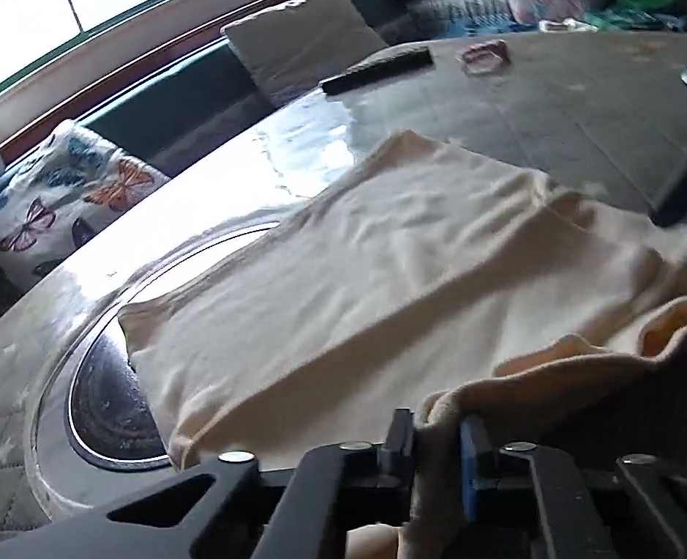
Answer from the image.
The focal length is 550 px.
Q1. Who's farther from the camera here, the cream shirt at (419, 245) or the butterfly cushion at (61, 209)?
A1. butterfly cushion

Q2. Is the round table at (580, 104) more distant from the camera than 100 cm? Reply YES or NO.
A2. NO

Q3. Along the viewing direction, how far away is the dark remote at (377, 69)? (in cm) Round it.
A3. 72

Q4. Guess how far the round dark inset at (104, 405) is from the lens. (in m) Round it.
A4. 0.33

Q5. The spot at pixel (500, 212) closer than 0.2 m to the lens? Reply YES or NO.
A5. NO

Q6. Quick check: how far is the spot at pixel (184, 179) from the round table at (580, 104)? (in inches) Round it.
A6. 18

